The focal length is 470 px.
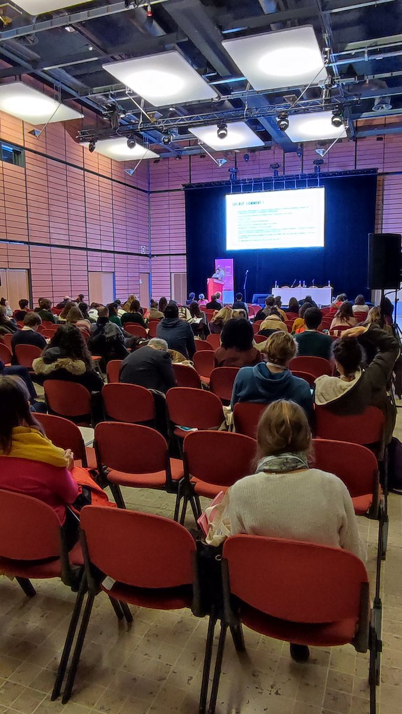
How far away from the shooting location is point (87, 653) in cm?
204

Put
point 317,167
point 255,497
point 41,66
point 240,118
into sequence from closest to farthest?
point 255,497, point 41,66, point 240,118, point 317,167

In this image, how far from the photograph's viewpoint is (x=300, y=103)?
38.5ft

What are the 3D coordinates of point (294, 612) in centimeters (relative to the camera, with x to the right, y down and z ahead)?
(31, 84, 152)

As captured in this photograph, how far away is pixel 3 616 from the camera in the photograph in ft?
7.49

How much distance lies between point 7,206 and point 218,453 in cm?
1175

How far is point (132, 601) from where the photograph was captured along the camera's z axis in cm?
175

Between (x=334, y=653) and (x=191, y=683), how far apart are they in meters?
0.64

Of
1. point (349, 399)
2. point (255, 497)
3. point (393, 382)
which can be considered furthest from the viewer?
point (393, 382)

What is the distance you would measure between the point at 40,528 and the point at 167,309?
409cm

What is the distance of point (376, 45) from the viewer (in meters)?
9.01

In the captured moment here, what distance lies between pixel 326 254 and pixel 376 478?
49.1 ft

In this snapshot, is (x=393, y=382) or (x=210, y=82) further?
(x=210, y=82)

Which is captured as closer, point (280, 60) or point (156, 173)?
point (280, 60)

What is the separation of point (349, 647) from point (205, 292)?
16.6 m

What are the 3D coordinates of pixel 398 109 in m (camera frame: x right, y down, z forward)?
(5.50, -6.90, 12.97)

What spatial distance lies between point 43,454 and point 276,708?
1.33 metres

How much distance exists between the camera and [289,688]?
1.84 metres

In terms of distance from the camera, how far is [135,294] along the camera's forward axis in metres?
18.5

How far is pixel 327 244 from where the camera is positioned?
16.2m

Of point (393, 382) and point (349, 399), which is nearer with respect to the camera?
point (349, 399)

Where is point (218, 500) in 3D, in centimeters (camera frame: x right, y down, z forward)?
(8, 66, 214)

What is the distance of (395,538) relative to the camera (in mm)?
2918
